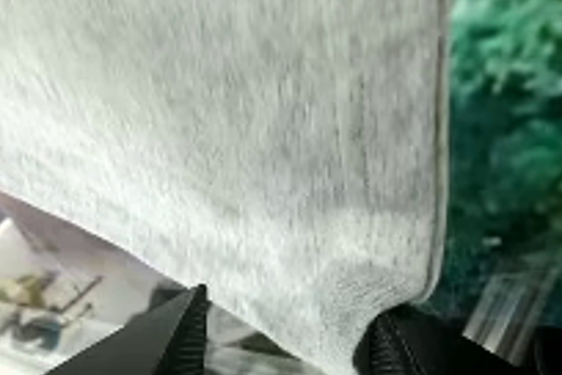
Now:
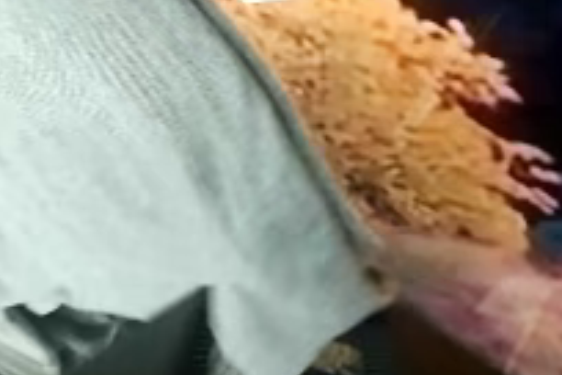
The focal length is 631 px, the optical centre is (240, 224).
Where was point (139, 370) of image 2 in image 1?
on the gripper
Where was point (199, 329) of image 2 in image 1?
on the gripper
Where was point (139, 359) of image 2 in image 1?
on the gripper
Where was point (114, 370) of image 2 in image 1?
on the gripper
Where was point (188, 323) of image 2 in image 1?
on the gripper
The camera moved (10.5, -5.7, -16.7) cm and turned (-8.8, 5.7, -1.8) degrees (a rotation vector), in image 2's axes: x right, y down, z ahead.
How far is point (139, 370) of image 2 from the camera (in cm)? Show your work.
Match in image 1: it moves with the camera, so can't triangulate
Depth by eye ≈ 12.2 cm
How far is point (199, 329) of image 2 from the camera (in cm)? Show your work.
Match in image 1: it moves with the camera, so can't triangulate
Depth by eye ≈ 15.7 cm
